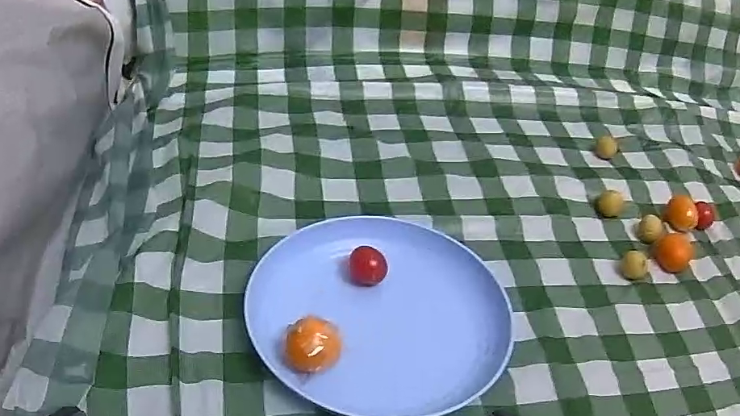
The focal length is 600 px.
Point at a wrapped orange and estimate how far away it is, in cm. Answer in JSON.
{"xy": [313, 343], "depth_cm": 39.3}
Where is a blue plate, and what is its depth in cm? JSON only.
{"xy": [457, 368], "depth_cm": 41.2}
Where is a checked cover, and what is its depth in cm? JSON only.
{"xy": [388, 69], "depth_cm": 71.2}
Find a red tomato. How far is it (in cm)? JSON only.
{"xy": [367, 264], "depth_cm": 46.0}
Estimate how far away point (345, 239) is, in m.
0.49
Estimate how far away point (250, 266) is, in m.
0.48
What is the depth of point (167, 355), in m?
0.41
